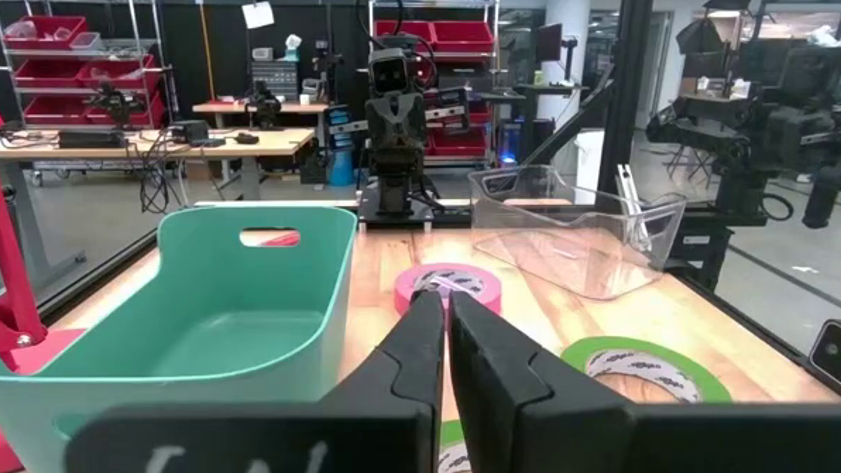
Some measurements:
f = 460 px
From the green tape roll at pixel column 597, row 356, the jaws are off to the left as seen in the photo.
Since the teal bin at pixel column 225, row 335 won't move, the green tape roll at pixel column 597, row 356 must go to the left in the image to meet it.
